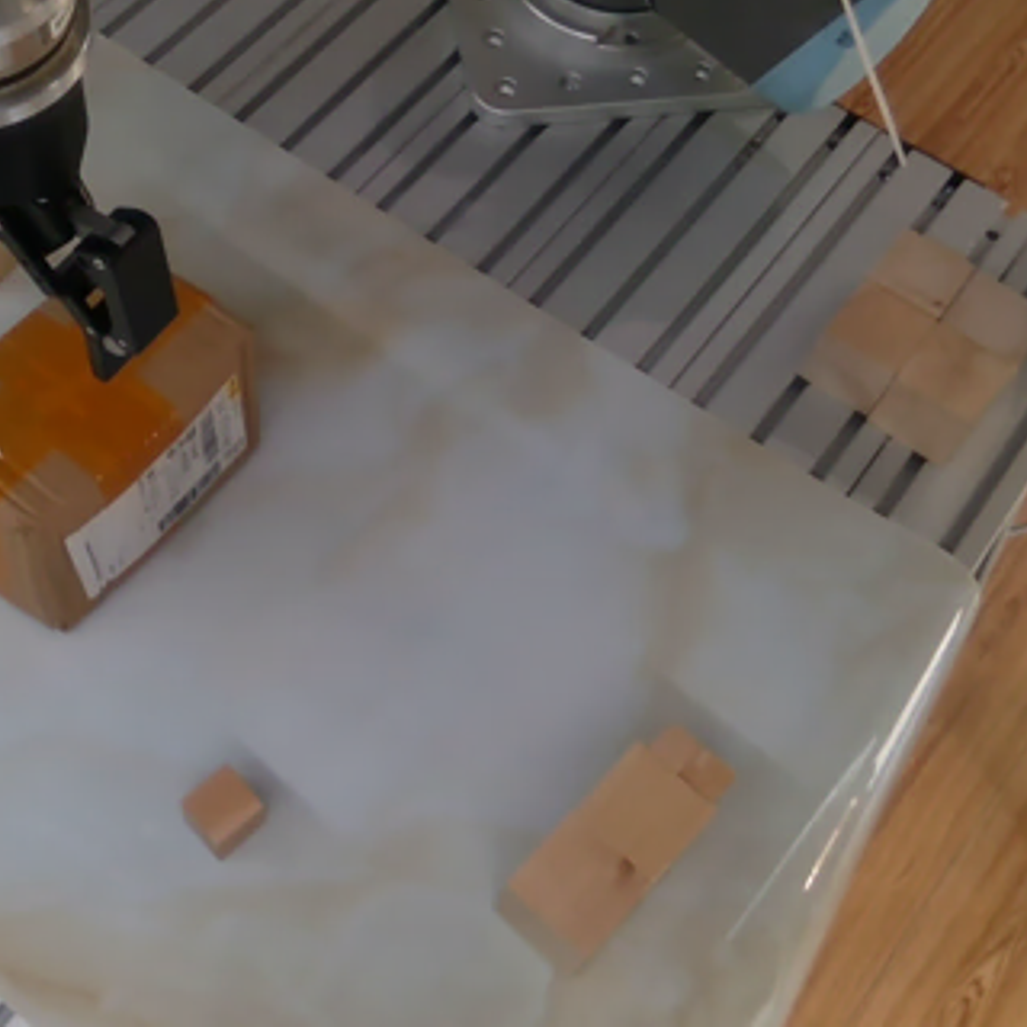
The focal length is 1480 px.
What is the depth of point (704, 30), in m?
0.91
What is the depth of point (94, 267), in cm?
54.8
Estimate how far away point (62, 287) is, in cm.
57.5
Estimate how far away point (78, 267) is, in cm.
57.9
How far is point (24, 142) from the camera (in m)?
0.51
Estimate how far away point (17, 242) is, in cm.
56.3
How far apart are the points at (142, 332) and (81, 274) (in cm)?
3.3
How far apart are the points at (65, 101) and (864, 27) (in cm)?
52.9
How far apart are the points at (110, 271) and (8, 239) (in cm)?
4.7
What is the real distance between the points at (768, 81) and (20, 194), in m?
0.54
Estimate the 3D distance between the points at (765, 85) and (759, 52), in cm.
2.2
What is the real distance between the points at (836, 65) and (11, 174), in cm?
54.8
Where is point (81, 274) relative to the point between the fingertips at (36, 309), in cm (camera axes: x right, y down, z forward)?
3.0, -0.7, -6.8
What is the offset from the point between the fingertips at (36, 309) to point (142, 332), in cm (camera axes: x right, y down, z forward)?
5.4, 1.5, -6.9
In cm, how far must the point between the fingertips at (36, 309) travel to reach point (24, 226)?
8.9
